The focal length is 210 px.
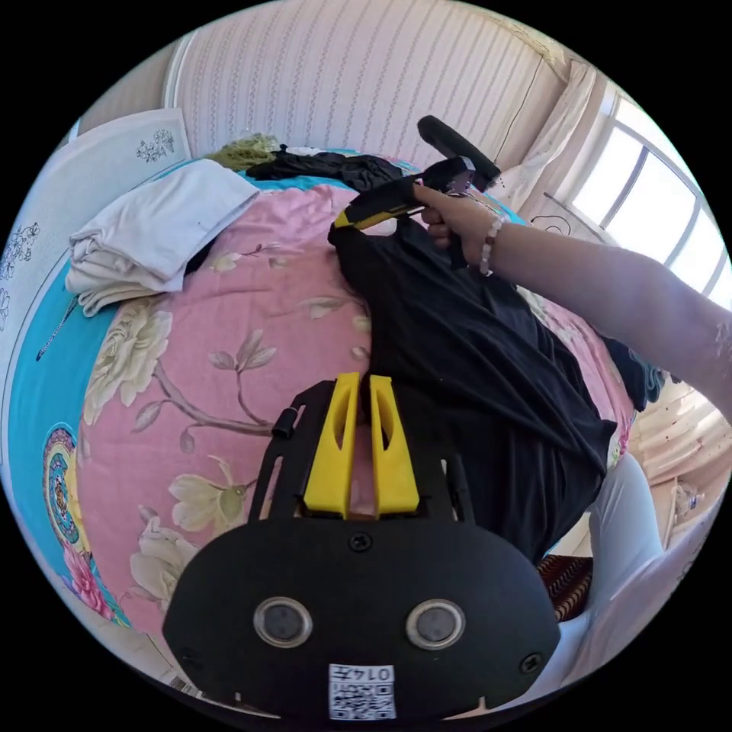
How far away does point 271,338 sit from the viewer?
7.86 inches

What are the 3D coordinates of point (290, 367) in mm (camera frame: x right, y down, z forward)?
(-72, -5, 188)

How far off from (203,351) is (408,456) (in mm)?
213

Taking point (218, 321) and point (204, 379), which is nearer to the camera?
point (204, 379)

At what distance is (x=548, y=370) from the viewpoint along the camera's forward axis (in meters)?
0.257

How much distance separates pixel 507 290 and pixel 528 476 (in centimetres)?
33.6

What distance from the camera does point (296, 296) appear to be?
0.768ft

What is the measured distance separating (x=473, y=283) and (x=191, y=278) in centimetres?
45.1

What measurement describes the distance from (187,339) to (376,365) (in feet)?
0.664

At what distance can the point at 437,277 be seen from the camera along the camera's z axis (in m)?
0.308

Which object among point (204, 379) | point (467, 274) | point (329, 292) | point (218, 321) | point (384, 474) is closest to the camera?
point (384, 474)

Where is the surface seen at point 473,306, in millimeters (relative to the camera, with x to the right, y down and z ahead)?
(151, -96, 281)

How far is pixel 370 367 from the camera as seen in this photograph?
0.669 ft

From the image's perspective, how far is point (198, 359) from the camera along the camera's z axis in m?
0.170

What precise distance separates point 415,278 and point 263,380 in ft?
0.793

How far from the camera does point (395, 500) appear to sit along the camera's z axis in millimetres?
61

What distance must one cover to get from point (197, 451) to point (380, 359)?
0.182m

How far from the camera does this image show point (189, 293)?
0.673ft

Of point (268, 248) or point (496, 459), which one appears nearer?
point (496, 459)

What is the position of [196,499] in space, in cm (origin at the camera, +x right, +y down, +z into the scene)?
(-13.3, 9.7, 11.4)

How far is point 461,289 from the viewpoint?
316mm

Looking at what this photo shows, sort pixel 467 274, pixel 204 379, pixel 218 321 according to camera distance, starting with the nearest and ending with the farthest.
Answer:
1. pixel 204 379
2. pixel 218 321
3. pixel 467 274

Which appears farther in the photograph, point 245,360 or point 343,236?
point 343,236
